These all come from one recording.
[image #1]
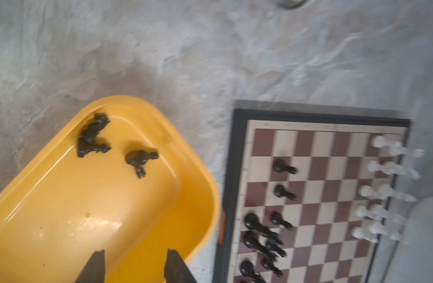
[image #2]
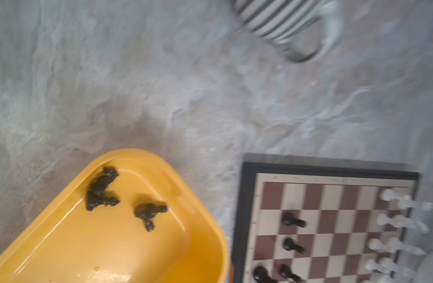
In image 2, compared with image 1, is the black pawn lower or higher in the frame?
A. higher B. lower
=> B
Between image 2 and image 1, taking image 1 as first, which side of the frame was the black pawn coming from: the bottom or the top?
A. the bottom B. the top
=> B
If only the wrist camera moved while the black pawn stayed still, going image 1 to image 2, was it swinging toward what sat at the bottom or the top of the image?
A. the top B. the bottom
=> A
